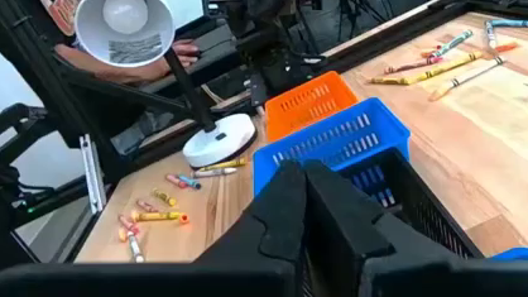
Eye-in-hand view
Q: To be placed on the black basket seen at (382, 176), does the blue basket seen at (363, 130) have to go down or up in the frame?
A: down
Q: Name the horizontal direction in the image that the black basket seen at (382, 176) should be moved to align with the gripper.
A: left
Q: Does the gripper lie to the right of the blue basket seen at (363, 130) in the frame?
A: no
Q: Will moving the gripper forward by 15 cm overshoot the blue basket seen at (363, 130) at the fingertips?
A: no
